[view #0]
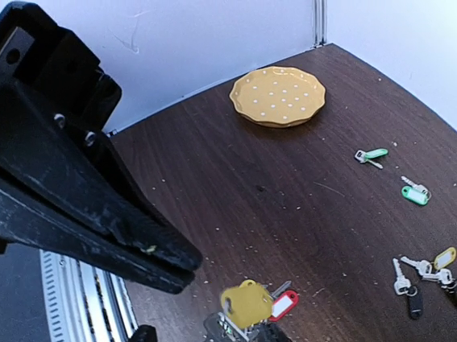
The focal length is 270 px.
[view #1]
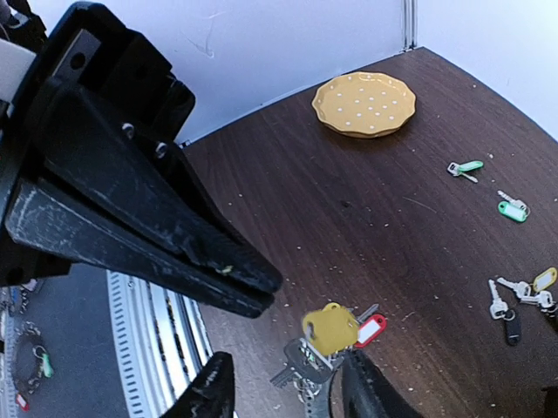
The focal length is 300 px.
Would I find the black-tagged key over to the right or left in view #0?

right

